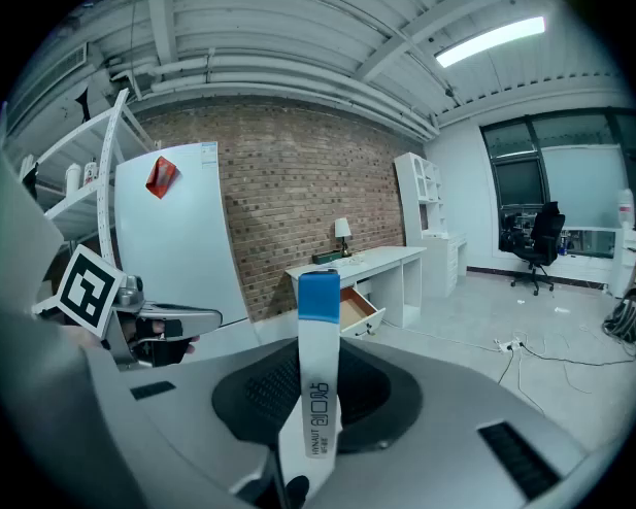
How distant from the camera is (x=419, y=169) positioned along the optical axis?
76.81 inches

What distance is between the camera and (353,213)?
5.914 ft

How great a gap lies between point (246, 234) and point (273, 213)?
0.307 metres

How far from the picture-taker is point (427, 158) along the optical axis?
2.603 metres

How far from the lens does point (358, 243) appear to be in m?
1.865

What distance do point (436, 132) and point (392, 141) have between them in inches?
44.20

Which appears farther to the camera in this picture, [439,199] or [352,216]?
[439,199]

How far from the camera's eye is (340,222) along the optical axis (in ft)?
5.185

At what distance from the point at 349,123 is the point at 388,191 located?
3.602 feet

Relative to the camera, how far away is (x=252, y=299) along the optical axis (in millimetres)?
1332

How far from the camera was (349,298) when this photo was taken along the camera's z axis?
45.62 inches

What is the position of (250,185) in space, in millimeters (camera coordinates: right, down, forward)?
(-598, -616, 1273)

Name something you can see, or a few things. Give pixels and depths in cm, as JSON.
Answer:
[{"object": "white desk", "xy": [372, 265], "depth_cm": 117.6}]

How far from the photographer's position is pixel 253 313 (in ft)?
4.391

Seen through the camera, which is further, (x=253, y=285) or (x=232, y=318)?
(x=253, y=285)

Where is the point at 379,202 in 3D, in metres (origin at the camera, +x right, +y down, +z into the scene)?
(0.853, -0.723, 2.017)

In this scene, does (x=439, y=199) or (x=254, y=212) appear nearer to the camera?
(x=254, y=212)

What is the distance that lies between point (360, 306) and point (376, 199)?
152.9 centimetres
